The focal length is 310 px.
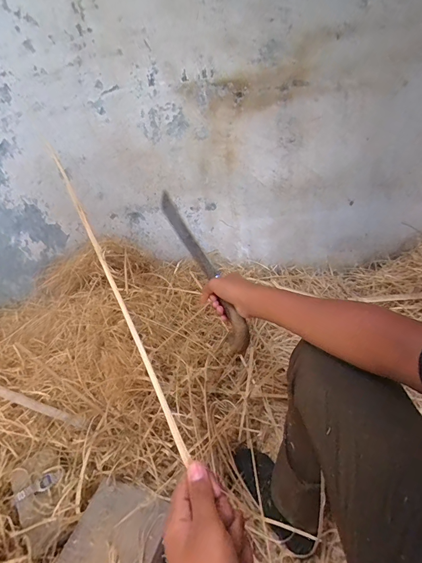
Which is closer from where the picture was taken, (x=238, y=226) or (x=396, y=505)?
(x=396, y=505)

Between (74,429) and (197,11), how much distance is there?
3.572 ft

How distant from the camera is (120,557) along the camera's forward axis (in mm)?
570

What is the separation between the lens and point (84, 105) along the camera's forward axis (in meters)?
0.901

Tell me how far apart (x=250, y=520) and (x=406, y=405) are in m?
0.431

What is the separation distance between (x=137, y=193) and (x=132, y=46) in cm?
40.3

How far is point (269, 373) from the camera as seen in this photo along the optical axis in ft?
2.975

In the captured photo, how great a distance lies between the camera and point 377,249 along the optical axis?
1.209m

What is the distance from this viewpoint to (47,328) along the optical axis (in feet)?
3.609

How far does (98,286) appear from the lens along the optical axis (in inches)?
42.77

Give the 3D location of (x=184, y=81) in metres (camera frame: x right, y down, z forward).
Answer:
(-0.074, -0.555, 0.869)

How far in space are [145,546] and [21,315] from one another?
980mm

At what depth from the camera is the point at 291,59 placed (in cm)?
81.6

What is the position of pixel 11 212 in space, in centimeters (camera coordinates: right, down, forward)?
(-70.8, -24.6, 111.3)

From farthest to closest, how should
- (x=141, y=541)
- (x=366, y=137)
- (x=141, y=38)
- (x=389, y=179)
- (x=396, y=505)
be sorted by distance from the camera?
1. (x=389, y=179)
2. (x=366, y=137)
3. (x=141, y=38)
4. (x=141, y=541)
5. (x=396, y=505)

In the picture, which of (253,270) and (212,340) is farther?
(253,270)

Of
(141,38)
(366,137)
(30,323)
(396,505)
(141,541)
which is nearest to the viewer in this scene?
(396,505)

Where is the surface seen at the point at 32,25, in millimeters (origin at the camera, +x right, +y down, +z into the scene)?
(-453, -648, 796)

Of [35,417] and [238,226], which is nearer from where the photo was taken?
[35,417]

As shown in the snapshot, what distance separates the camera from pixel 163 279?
44.94 inches

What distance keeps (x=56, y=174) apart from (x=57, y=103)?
0.700ft

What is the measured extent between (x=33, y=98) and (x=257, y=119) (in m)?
0.648

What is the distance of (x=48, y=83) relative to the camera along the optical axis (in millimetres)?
872
